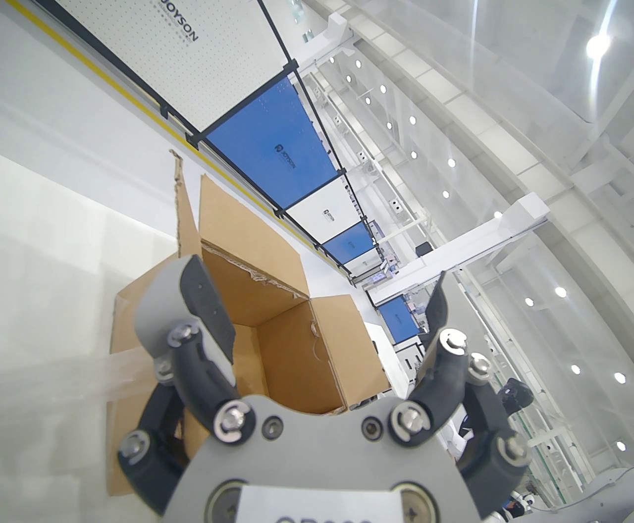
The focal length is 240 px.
How far away does the box at 278,317 sit from the point where this was shot? No need to be exact. 0.5 meters
Depth estimate for pixel 572,143, please. No need to be exact. 3.9 meters
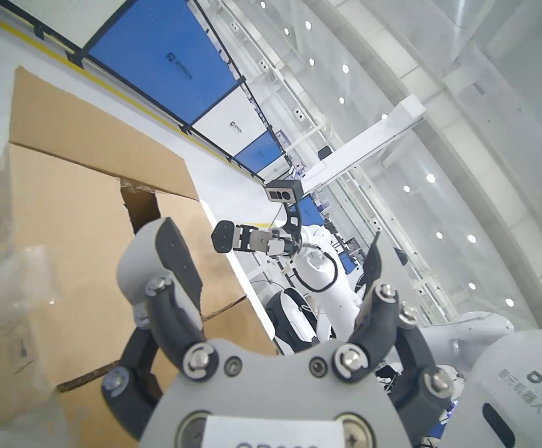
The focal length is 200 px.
How far away does the high white ceiling at 466,106 sit from the point where this was shot? No need to be exact. 4.1 meters
Depth estimate for pixel 472,239, please. No need to be exact. 5.2 meters
